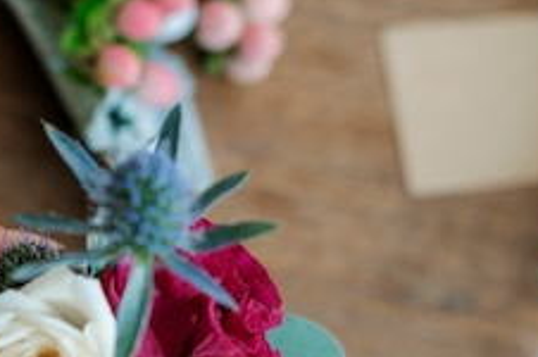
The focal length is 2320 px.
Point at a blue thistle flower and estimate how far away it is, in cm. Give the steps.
Pixel: (141, 224)
Edge pixels: (46, 132), (234, 301)
Span in pixels = √((234 − 46)² + (301 − 132)²) = 253 px
Real span ≈ 3.9 cm
Distance = focal length × real span / span in pixels = 2320 × 3.9 / 253 = 35.8 cm
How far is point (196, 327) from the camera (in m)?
0.378
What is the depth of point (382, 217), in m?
0.567
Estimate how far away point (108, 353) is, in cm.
36.1
